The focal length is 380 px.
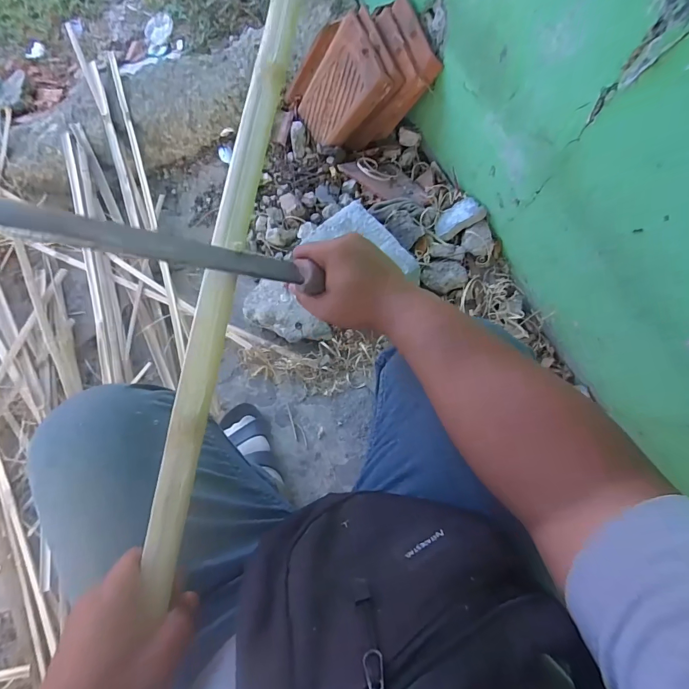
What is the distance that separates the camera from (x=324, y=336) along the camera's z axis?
813mm

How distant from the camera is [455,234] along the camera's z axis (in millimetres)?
846

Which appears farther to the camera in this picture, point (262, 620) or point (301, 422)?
point (301, 422)

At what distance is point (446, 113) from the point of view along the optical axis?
31.97 inches

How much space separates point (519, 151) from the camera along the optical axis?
2.197ft

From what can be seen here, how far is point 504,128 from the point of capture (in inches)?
26.70

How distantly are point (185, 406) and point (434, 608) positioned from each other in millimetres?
222

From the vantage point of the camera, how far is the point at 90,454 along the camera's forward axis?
338mm

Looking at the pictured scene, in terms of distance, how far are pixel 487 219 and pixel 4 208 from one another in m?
0.808

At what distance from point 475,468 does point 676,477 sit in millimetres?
598

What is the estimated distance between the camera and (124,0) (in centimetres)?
175.0

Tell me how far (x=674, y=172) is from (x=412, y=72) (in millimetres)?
538

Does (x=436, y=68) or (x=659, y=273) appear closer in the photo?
(x=659, y=273)

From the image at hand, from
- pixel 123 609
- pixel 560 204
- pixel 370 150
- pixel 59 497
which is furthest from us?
pixel 370 150

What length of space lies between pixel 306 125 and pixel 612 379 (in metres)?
0.864

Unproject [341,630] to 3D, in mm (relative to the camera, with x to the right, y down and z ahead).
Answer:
(-2, 160, 216)

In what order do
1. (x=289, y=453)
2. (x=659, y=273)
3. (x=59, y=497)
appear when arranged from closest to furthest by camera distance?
(x=59, y=497), (x=659, y=273), (x=289, y=453)

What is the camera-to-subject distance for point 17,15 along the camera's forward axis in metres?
1.664

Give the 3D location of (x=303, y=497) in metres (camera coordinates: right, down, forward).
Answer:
(-0.078, 0.290, 0.732)

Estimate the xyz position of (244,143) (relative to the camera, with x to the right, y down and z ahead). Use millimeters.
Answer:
(-90, -181, 347)

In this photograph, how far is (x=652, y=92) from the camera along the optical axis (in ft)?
1.493

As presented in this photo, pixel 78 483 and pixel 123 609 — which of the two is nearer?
pixel 123 609

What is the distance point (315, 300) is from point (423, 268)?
526 millimetres
